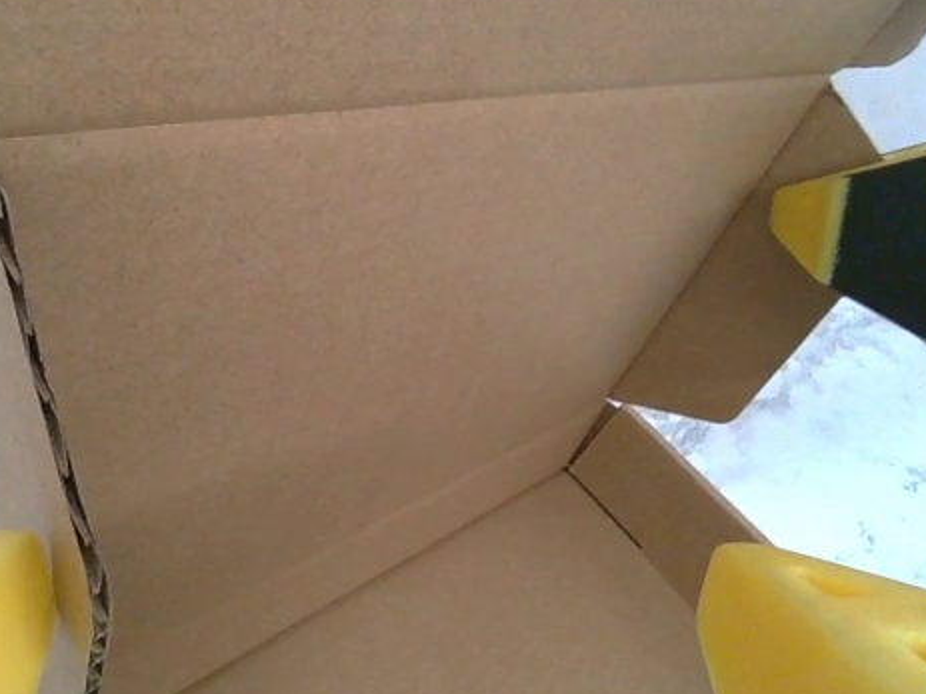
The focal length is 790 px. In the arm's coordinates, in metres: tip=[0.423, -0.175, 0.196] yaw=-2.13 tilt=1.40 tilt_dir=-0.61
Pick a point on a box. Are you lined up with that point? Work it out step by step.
Box: at (381, 163)
Going straight down, the gripper lands: below the picture
Offset right in the picture ≈ -0.007 m
Offset up in the picture ≈ 0.060 m
Picture right, in the arm's axes = (cos(yaw), sin(yaw)) = (cos(-2.13), sin(-2.13)) = (-0.531, -0.848)
Picture up, in the arm's axes = (-sin(yaw), cos(yaw)) = (0.848, -0.531)
Move = offset right * picture right + offset up * picture up = -0.007 * (-0.531, -0.848) + 0.060 * (0.848, -0.531) = (0.055, -0.026) m
New position = tip + move = (0.423, -0.175) + (0.055, -0.026) = (0.478, -0.201) m
Length of the move = sqrt(0.055^2 + (-0.026)^2) = 0.061 m
Lined up (within 0.02 m)? 0.061 >= 0.02, so no
